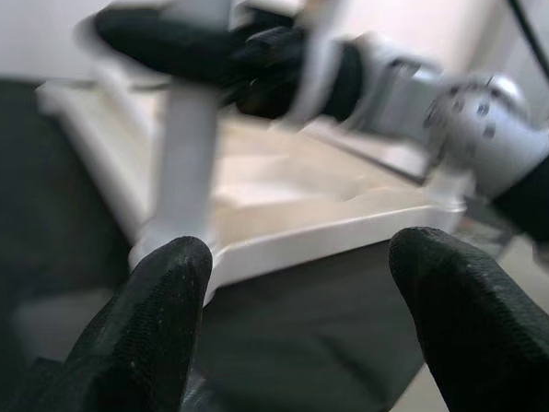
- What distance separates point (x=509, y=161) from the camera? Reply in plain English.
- Maybe 20.7 cm.
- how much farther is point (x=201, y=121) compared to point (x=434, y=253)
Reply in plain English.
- Depth difference is 13.3 cm.
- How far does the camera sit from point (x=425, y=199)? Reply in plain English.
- Depth: 47.5 cm.
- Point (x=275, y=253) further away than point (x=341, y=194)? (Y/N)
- N
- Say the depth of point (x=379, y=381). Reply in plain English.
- The depth is 24.5 cm.
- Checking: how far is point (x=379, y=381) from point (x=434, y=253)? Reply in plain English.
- Approximately 19.6 cm.
